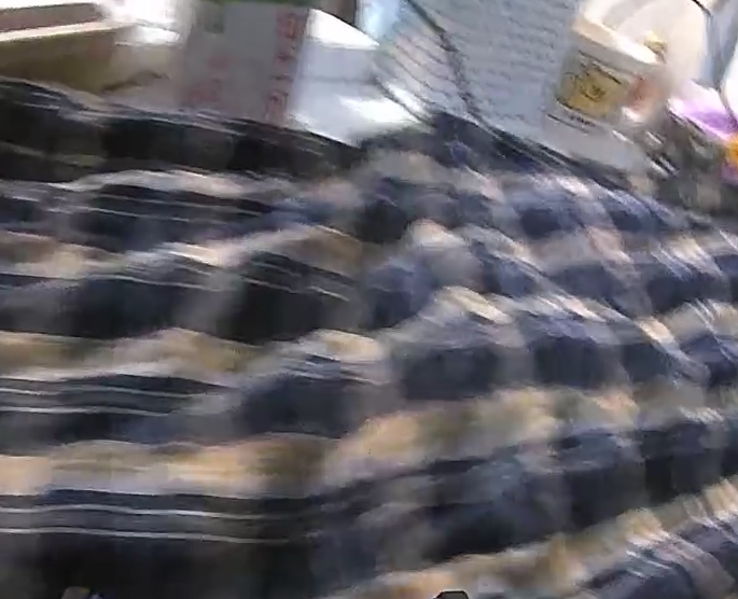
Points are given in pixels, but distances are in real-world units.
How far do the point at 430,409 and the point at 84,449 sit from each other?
0.091 m

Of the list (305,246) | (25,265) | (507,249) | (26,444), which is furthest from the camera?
(507,249)

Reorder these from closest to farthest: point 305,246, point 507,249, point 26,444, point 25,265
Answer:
point 26,444
point 25,265
point 305,246
point 507,249

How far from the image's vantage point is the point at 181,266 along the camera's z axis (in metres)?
0.197

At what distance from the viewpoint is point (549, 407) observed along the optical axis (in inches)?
7.43

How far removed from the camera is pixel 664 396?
0.714 feet

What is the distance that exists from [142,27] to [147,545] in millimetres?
235

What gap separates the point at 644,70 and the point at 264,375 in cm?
38.8

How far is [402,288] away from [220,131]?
0.306 ft

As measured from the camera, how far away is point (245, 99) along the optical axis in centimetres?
30.6

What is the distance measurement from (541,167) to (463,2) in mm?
111

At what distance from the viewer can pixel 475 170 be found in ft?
1.002

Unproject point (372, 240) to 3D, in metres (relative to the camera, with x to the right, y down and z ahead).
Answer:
(0.001, -0.022, 0.245)

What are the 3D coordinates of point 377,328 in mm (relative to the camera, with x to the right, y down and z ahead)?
(3, 9, 209)

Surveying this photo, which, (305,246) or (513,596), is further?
(305,246)

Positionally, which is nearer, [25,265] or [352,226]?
[25,265]

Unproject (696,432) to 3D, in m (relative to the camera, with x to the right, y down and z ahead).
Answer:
(0.119, 0.041, 0.214)

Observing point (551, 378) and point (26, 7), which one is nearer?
point (551, 378)

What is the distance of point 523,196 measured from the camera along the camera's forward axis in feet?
0.959

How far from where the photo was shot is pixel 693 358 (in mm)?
241

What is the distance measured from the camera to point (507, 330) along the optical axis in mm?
207

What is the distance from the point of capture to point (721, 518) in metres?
0.185

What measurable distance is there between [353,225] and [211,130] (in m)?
0.065
